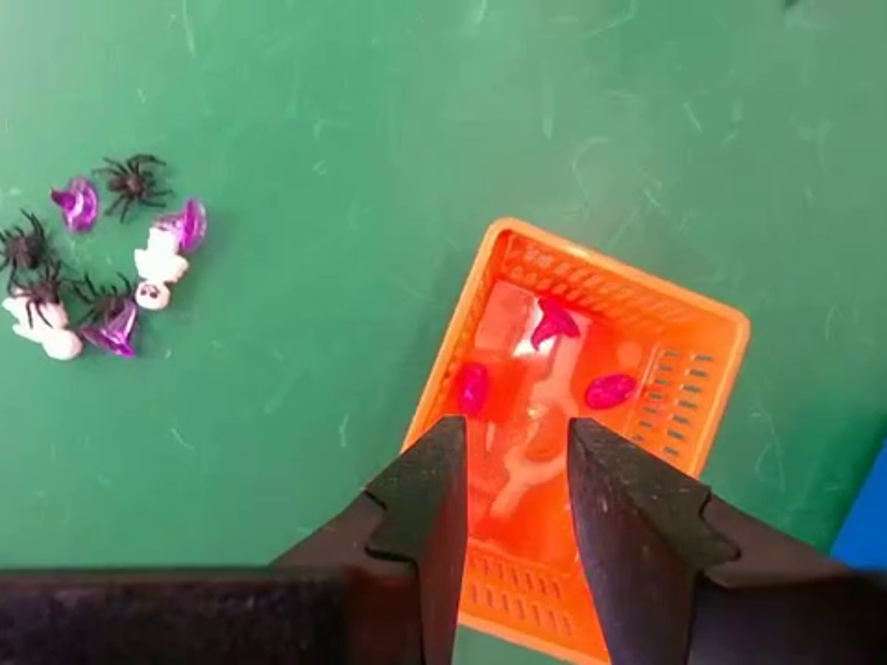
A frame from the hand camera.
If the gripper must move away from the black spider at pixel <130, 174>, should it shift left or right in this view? right
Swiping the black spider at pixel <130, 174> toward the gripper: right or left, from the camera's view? right
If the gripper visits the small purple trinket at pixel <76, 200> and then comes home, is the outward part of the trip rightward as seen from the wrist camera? no
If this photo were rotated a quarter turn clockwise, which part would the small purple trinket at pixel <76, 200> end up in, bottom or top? top
